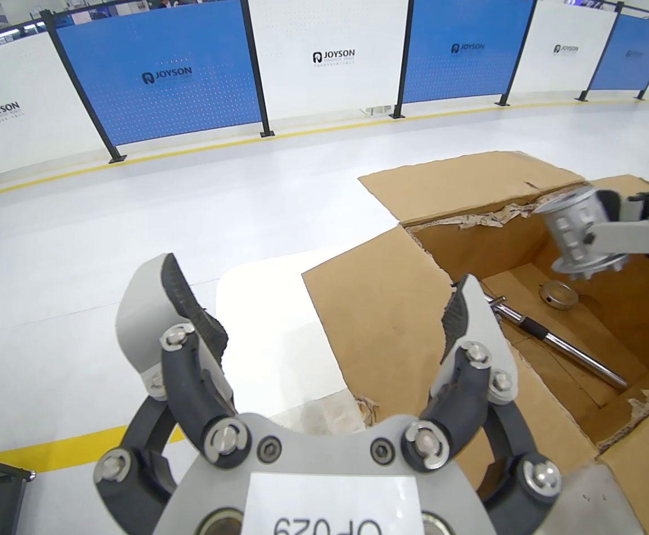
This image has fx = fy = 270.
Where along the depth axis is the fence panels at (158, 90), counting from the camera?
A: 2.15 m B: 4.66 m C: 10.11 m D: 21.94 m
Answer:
A: 2.15 m
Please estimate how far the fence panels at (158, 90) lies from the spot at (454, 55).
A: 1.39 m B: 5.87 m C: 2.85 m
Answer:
C: 2.85 m
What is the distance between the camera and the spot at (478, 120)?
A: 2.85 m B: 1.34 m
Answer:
A: 2.85 m
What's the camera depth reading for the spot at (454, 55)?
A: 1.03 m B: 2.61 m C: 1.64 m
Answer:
B: 2.61 m
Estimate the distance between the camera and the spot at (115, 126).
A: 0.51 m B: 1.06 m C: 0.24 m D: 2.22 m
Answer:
D: 2.22 m
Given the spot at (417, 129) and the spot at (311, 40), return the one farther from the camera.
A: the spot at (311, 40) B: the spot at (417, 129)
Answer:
B: the spot at (417, 129)
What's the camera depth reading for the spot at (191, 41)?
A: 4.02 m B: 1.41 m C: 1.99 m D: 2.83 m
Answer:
C: 1.99 m
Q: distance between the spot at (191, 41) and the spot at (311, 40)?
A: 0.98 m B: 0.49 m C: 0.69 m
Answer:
A: 0.98 m
